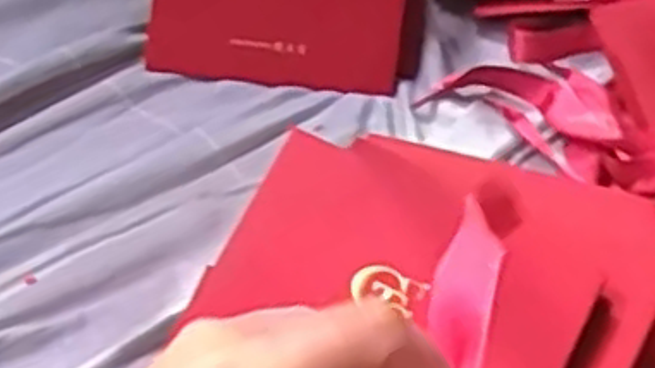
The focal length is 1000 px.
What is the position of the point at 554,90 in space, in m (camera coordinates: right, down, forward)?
(0.122, -0.051, 0.560)

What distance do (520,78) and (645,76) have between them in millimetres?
69

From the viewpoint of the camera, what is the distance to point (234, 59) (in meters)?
0.557

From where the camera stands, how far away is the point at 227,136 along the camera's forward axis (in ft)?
1.724

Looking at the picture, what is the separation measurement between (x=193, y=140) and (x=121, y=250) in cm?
8.1

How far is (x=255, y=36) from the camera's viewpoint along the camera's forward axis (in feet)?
1.834

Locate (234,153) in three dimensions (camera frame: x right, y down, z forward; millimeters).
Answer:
(-48, -16, 519)

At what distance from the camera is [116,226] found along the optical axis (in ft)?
1.570

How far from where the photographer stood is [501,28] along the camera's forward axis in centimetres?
61.3

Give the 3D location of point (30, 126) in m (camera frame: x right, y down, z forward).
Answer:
(-0.156, -0.030, 0.513)

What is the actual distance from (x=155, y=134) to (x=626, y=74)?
24.7 cm

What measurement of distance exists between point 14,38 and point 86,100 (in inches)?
2.55

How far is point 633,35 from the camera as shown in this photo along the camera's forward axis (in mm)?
545

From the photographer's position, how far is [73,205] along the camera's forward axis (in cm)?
48.2

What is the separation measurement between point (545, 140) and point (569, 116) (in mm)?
21

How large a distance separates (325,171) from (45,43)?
0.207 metres

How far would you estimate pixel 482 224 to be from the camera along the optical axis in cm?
28.8

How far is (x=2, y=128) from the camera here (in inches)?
19.96
